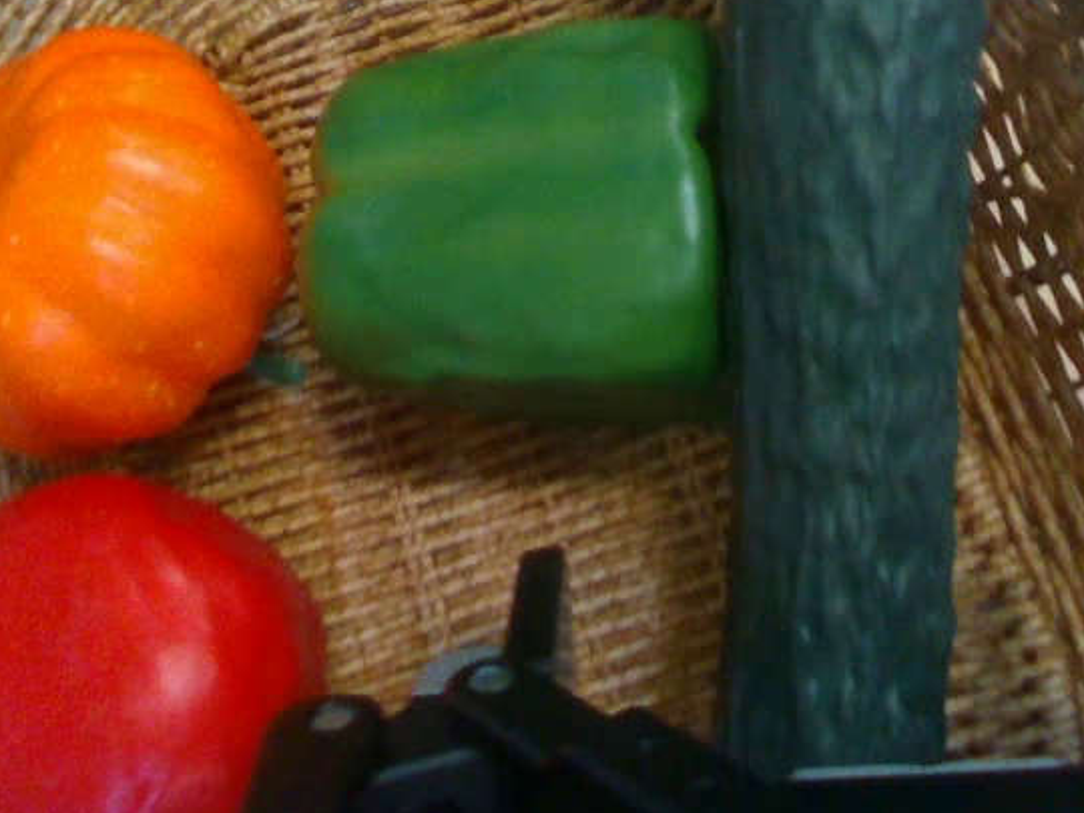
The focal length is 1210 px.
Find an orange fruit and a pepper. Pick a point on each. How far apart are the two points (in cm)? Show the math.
Orange fruit: pixel (103, 235), depth ≈ 20.2 cm
Pepper: pixel (512, 215), depth ≈ 19.5 cm
Difference in the image plane ≈ 6.8 cm
Depth difference = 20.2 - 19.5 = 0.7 cm
Straight-line distance = √(difference in the image plane² + depth difference²) = √(6.8² + 0.7²) = 6.8 cm
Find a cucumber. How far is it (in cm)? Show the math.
Position in the image: (846, 292)
Opposite edges: (732, 327), (958, 337)
Apparent span = √((958 - 732)² + (337 - 327)²) = 226 px
Physical span ≈ 3.3 cm
Distance = focal length × physical span / apparent span = 1210 × 3.3 / 226 = 17.7 cm
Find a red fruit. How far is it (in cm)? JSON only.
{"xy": [123, 675], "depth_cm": 18.7}
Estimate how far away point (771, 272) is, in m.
0.177
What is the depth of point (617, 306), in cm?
19.0
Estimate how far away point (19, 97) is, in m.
0.218
